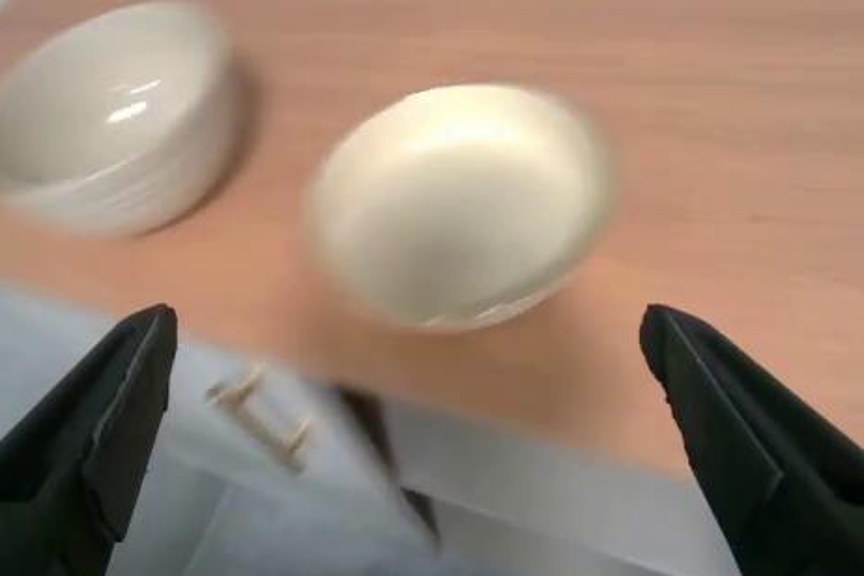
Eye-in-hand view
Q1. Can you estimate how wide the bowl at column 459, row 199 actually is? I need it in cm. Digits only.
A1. 14.6

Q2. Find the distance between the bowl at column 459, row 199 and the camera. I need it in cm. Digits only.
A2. 31.1

